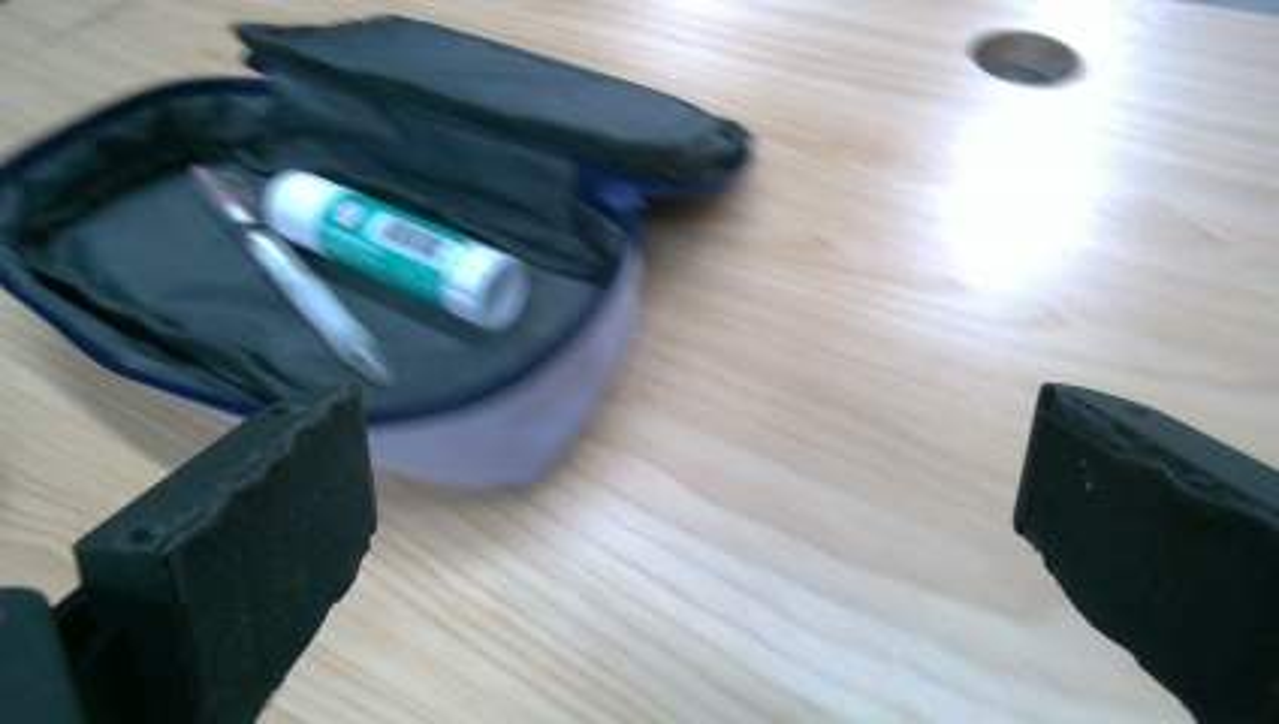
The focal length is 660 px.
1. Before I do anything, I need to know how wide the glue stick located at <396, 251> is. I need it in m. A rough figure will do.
0.02 m
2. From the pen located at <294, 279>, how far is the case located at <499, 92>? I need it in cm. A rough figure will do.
10 cm
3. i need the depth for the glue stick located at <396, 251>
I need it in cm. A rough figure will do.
21 cm
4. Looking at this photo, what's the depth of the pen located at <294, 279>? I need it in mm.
227 mm
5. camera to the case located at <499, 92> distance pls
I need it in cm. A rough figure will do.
24 cm
